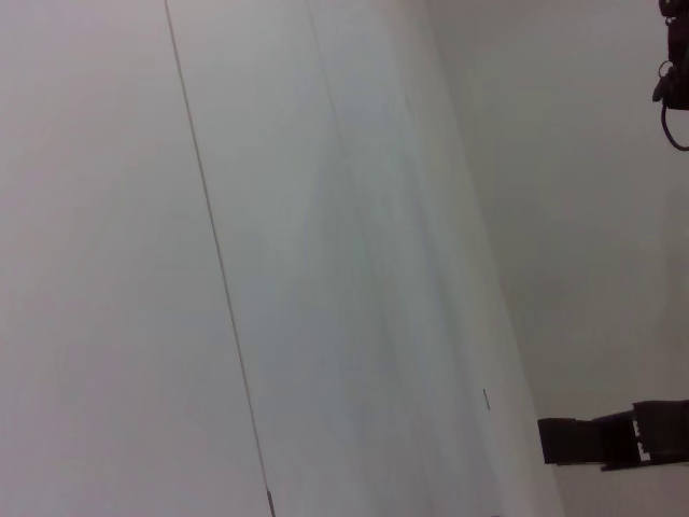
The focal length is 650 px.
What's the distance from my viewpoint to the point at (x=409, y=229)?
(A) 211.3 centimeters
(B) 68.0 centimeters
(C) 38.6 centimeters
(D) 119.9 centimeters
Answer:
D
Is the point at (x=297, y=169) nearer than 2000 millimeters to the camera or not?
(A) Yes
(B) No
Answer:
A
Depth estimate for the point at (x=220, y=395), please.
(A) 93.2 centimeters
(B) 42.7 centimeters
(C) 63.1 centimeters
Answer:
C
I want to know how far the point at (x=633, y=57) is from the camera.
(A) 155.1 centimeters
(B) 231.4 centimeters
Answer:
A
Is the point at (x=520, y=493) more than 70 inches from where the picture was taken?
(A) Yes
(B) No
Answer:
B
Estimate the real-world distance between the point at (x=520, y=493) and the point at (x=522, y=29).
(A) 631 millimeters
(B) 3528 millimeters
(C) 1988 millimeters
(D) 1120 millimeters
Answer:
D
